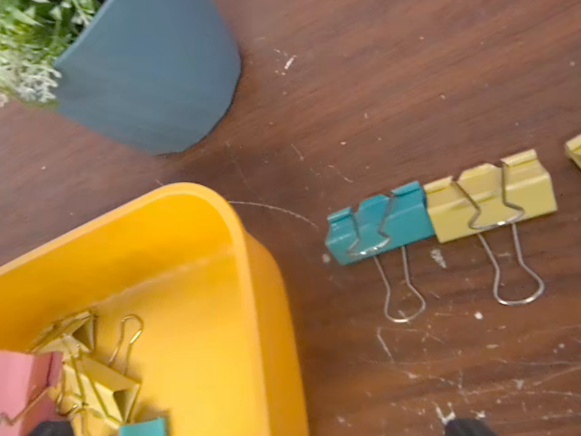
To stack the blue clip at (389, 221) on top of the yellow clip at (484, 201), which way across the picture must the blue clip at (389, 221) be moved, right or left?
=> Right.
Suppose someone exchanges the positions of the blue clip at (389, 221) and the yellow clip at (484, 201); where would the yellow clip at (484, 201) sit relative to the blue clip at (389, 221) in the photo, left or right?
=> Left.
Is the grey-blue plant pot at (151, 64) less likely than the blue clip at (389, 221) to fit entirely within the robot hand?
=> Yes.
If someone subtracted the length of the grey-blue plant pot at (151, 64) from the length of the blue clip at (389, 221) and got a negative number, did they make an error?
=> No.
